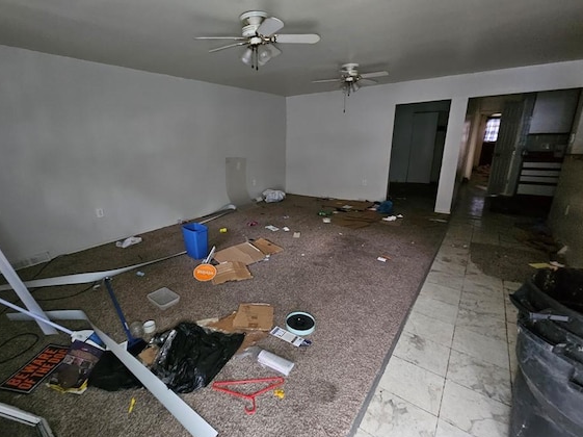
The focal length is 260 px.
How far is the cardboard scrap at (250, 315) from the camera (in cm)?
200.8
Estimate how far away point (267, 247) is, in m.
3.274
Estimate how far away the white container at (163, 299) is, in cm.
226.9
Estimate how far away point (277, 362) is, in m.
1.608
